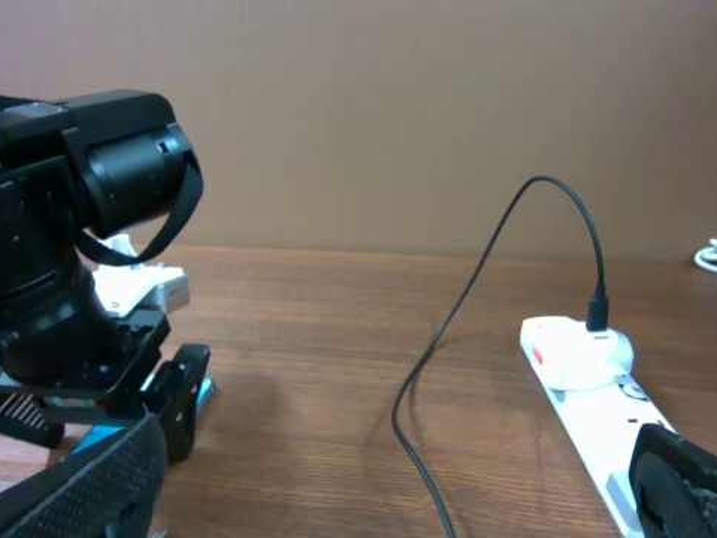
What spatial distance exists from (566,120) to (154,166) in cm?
46.3

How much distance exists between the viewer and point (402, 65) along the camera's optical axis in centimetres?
54.8

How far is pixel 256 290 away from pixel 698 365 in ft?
1.469

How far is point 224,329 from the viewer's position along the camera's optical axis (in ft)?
1.607

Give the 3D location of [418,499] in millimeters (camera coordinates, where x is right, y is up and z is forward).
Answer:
(38, -144, 299)

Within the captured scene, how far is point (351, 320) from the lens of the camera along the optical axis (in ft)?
1.621

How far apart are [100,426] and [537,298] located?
0.419 metres

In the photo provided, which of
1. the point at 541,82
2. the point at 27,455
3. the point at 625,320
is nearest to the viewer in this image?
the point at 27,455

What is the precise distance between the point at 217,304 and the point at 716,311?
53.2 cm

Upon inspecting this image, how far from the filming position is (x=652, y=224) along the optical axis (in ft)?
1.901

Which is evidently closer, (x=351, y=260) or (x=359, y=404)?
(x=359, y=404)

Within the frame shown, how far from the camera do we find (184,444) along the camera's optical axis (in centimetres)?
32.6

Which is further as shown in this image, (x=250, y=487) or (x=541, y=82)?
(x=541, y=82)

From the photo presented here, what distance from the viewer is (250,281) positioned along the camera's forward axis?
0.585 metres

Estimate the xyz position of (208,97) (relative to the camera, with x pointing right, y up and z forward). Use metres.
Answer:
(-0.181, 0.208, 0.604)

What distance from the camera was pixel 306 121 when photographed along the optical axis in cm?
59.6

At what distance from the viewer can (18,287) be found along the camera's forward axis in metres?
0.238
